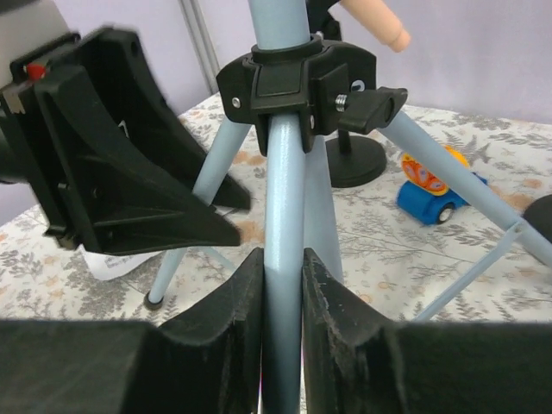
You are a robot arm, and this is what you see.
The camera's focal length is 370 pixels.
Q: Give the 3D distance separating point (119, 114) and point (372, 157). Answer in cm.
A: 36.7 cm
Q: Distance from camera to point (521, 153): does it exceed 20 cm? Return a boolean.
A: true
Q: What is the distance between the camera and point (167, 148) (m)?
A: 0.215 m
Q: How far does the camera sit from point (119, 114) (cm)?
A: 20.5 cm
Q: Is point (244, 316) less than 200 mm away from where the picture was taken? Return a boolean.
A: true
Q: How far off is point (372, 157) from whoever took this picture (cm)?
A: 50.2 cm
